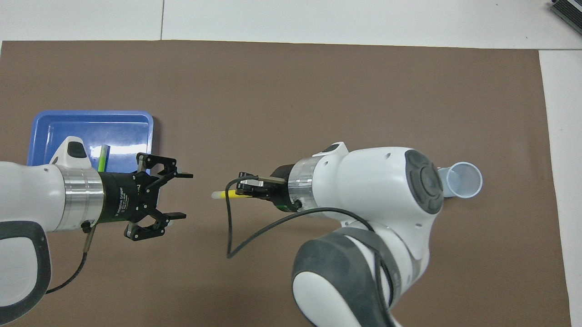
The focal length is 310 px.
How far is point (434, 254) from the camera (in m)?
0.851
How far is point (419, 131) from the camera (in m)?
0.901
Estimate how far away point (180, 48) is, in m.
0.926
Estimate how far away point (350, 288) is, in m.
0.286
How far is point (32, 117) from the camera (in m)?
0.888
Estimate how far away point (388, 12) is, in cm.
95.6
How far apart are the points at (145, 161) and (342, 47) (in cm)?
67.7
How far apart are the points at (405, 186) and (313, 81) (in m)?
0.668
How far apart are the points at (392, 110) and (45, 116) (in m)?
0.986
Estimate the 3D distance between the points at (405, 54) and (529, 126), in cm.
40.9
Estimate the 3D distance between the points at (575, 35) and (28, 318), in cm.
174.2
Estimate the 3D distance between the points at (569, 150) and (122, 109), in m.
1.287
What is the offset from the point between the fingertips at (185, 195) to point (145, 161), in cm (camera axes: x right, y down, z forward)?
-3.3, -6.3, -9.2
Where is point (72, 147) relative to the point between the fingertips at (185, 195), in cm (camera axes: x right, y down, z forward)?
-10.6, -8.2, -15.7
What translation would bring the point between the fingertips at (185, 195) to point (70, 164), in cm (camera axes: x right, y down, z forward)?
-9.1, -5.9, -18.2
